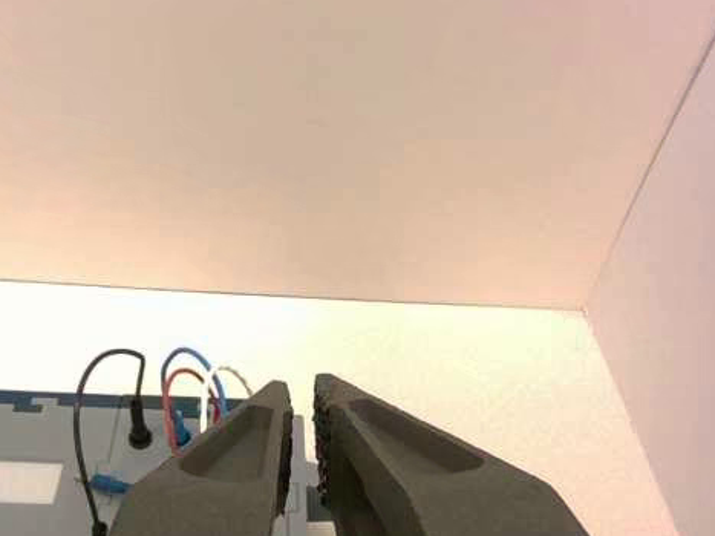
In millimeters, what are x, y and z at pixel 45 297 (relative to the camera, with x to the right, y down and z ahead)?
(-266, 25, 524)

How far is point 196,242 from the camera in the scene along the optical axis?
0.543 meters

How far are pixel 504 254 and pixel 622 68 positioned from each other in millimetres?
167

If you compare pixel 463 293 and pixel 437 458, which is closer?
pixel 437 458

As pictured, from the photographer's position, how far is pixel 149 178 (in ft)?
1.637

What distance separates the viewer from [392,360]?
1.722 feet

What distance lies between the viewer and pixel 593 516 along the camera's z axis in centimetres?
45.1

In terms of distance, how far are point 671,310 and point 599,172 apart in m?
0.114

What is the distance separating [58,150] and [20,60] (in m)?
0.073

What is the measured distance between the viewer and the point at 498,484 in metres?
0.088

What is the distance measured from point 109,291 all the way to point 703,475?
456mm

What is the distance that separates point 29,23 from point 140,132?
103mm

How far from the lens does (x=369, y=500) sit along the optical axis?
9.9cm

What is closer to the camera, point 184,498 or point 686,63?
point 184,498

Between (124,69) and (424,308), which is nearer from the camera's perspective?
(124,69)

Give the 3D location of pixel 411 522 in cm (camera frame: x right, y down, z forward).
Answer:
(0.6, 3.1, 8.0)

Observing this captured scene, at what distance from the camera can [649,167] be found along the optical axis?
0.525 metres

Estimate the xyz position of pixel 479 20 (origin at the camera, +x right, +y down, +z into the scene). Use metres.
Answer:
(0.078, -0.161, 0.442)

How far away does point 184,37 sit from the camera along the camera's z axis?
17.03 inches

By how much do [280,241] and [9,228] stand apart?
0.232 meters

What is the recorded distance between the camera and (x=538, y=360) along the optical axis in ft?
1.792

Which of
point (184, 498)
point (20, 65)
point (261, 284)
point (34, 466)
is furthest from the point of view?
point (261, 284)

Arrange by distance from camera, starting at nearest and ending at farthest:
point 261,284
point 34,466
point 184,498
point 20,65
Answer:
point 184,498, point 34,466, point 20,65, point 261,284
